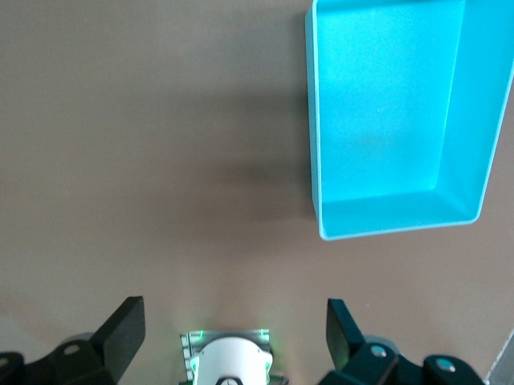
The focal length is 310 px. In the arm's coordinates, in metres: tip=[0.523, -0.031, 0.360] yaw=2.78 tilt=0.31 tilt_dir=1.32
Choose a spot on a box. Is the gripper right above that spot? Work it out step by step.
Box: pixel (316, 193)
Spot straight below the gripper: (241, 137)
Gap right in the image ~ 0.110 m
Gap up in the image ~ -0.067 m
Image right, in the arm's axes = (cos(yaw), sin(yaw)) = (cos(2.78), sin(2.78)) = (-0.935, 0.354)
Image up, in the arm's axes = (-sin(yaw), cos(yaw)) = (-0.354, -0.935)
Move = gap right * image right + gap up * image up = 0.110 * (-0.935, 0.354) + (-0.067) * (-0.354, -0.935) = (-0.079, 0.102) m
New position = tip + move = (0.523, -0.031) + (-0.079, 0.102) = (0.444, 0.071) m
Length of the move = sqrt((-0.079)**2 + 0.102**2) = 0.129 m
Lined up (within 0.02 m)? 0.129 >= 0.02, so no
